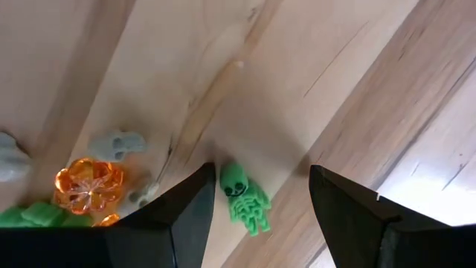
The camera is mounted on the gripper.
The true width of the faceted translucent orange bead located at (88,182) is 1 inch.
